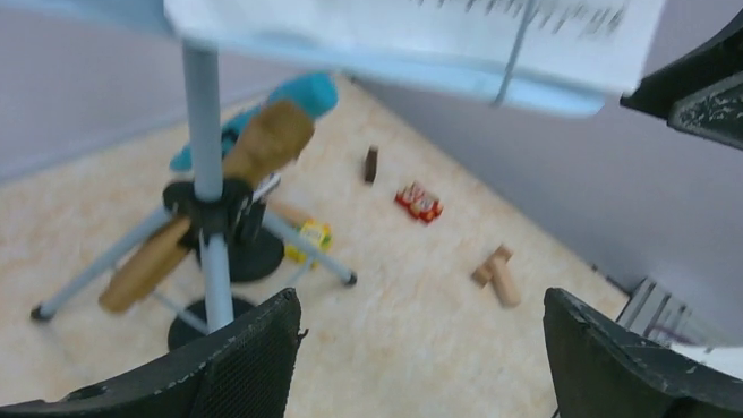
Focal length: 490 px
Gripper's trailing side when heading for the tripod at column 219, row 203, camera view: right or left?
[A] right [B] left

[A] right

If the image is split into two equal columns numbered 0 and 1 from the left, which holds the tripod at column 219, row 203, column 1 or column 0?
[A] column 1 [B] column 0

[B] column 0

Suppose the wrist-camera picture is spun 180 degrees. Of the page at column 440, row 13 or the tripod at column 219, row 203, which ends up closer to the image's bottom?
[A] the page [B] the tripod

[A] the page

